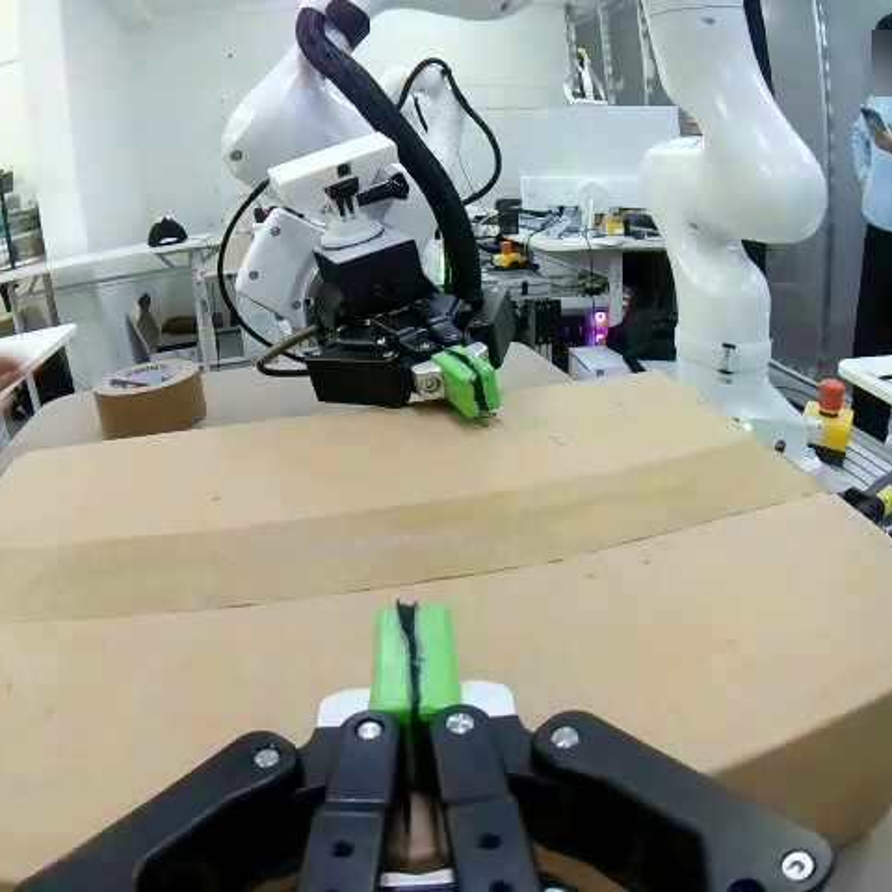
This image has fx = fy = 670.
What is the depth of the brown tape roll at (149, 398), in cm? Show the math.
Actual size ≈ 10.4 cm
Edges: (97, 406), (204, 391)
Size in the image = √((204 − 97)² + (406 − 391)²) = 108 px
Distance = focal length × actual size ÷ size in the image = 670 × 10.4 ÷ 108 = 64.5 cm
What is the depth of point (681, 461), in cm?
25.2
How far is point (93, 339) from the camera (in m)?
3.72
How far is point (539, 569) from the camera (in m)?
0.20
